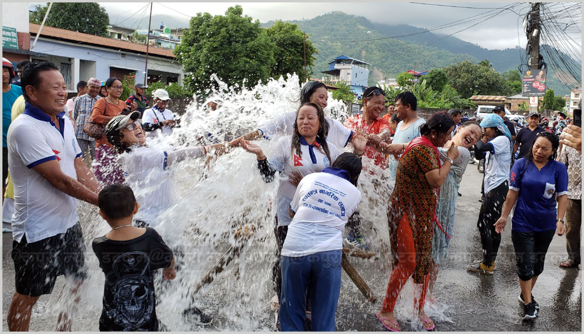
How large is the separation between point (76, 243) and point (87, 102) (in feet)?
17.3

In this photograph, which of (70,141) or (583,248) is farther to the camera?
(583,248)

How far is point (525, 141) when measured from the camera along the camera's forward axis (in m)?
8.45

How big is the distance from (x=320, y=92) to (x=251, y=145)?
1045 mm

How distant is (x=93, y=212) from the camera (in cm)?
546

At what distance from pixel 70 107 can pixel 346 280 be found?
7.91m

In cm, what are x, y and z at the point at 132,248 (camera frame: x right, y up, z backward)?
(-100, -51, -264)

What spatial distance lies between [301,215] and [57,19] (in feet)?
209

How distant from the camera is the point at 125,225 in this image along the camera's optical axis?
269 cm

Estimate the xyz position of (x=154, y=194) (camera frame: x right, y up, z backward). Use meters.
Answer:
(-1.11, -0.22, -3.41)

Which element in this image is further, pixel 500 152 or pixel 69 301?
pixel 500 152

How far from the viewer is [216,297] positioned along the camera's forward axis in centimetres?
400

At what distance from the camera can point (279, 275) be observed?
3.60m

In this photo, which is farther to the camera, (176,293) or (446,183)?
(446,183)

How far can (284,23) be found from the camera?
44562mm

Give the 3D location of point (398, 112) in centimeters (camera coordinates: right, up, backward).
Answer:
(118, 60, -467)

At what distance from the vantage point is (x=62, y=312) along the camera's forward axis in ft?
10.8

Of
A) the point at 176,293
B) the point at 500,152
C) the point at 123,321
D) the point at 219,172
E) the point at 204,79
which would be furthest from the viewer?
the point at 204,79

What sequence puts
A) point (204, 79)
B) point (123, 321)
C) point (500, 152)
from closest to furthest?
point (123, 321) < point (500, 152) < point (204, 79)

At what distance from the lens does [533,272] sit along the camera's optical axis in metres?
4.11

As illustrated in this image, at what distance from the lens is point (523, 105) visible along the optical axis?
191 ft

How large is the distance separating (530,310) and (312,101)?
9.31 feet

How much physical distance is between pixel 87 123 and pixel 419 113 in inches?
874
